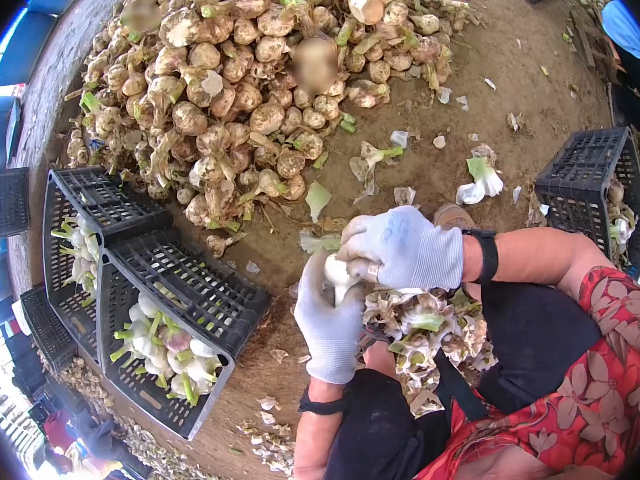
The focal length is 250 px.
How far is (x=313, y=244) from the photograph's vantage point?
0.473m

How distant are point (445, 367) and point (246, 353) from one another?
459mm

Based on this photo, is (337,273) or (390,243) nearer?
(390,243)

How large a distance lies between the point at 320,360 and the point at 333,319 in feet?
0.173

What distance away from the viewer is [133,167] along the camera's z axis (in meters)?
0.419

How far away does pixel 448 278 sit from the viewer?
0.216 metres

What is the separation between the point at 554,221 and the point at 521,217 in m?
0.114

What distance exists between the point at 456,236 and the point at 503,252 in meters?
0.061

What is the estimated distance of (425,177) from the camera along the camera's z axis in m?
0.436

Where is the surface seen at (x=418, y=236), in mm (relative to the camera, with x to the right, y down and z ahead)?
(93, -3, 219)

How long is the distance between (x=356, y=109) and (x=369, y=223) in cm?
29.1

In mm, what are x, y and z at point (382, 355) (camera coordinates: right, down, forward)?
(120, 224, 426)

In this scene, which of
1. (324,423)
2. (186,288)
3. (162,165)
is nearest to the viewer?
(324,423)

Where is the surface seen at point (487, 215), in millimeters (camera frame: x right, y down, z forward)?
(363, -52, 443)

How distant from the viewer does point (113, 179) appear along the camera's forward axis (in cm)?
44.5

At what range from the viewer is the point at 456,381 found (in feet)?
1.042

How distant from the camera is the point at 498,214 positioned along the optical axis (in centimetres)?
43.8

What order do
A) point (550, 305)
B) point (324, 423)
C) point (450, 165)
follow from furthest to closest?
1. point (450, 165)
2. point (324, 423)
3. point (550, 305)

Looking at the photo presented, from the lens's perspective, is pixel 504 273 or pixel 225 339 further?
pixel 225 339

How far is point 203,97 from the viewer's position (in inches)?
10.06

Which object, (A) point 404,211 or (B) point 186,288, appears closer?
(A) point 404,211

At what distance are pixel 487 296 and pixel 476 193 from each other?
22.4 centimetres

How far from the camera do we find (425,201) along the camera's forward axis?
45.1 cm
